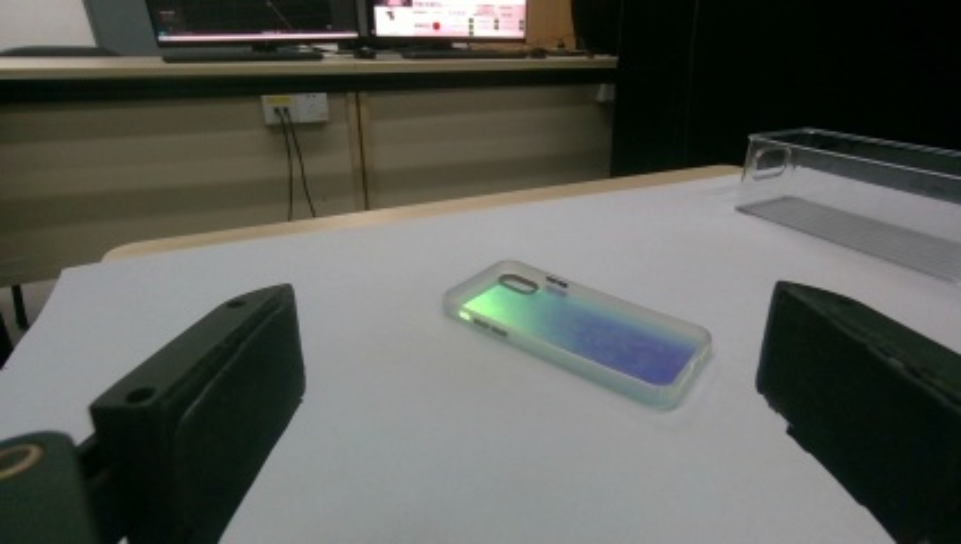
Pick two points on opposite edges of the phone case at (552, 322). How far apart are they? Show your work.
Physical span ≈ 15.6 cm
Edges: (455, 288), (696, 374)
Span in the image = √((696 − 455)² + (374 − 288)²) = 256 px
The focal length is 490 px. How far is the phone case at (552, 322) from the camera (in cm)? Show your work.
Depth = focal length × physical span / span in the image = 490 × 15.6 / 256 = 29.9 cm
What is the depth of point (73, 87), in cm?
109.1
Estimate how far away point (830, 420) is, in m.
0.077
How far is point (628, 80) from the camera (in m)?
1.387
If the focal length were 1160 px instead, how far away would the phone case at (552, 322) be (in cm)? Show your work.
Depth = focal length × physical span / span in the image = 1160 × 15.6 / 256 = 70.7 cm
